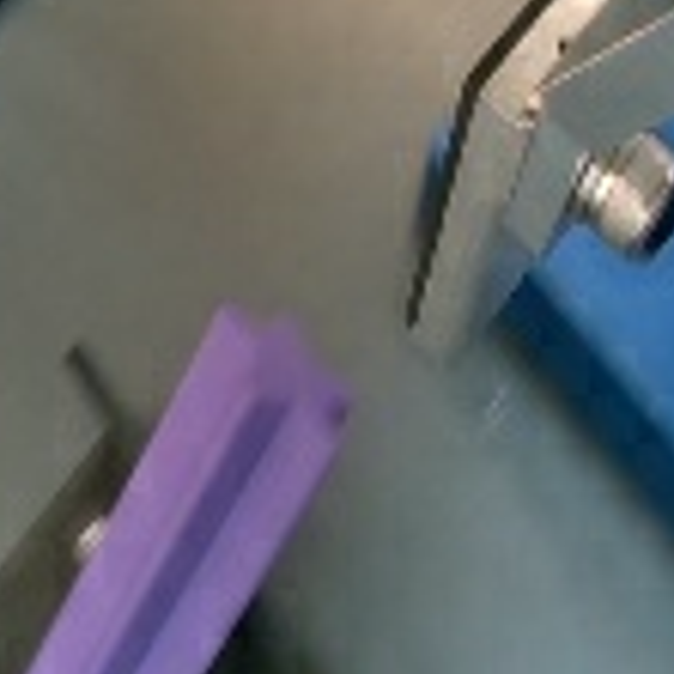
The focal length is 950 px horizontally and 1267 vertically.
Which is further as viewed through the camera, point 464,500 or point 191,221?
point 191,221

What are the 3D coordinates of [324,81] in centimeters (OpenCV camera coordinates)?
(-0.6, -8.1, 40.1)

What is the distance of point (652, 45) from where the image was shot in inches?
3.86

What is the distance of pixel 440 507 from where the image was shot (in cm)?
36.1

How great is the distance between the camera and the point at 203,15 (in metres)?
0.408

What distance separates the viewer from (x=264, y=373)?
0.247m

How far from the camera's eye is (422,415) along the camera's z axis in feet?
1.209

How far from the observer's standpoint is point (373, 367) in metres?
0.372

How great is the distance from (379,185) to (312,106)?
0.127ft

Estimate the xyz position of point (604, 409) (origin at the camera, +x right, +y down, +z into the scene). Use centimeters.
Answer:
(9.0, 1.8, 34.6)

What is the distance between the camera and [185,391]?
26.2cm

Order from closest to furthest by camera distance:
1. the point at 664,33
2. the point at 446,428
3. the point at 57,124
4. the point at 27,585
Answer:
the point at 664,33 → the point at 27,585 → the point at 446,428 → the point at 57,124

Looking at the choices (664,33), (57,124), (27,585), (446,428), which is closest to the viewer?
(664,33)

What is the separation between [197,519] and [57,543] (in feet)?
0.383

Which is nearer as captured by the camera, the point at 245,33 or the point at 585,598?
the point at 585,598

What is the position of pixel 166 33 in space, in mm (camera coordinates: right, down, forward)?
(-74, -100, 406)

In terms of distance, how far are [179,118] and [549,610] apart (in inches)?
8.00

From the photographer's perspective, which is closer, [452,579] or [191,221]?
[452,579]

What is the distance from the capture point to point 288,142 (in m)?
0.394

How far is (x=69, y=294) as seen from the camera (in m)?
0.377

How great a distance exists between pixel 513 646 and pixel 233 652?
0.097 m

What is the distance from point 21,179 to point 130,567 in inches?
6.67

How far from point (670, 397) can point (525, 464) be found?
0.061 metres
